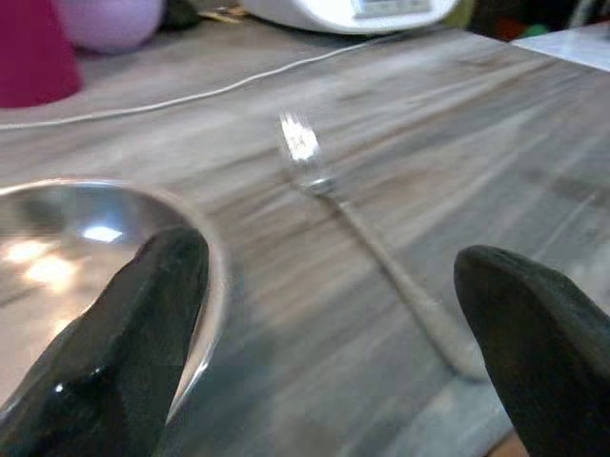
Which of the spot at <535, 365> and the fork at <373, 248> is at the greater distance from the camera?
fork at <373, 248>

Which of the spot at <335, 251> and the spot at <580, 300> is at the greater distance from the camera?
spot at <335, 251>

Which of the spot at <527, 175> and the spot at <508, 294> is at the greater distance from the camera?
spot at <527, 175>

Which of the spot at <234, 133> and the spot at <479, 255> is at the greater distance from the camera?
spot at <234, 133>

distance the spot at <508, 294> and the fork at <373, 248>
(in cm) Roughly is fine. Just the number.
13

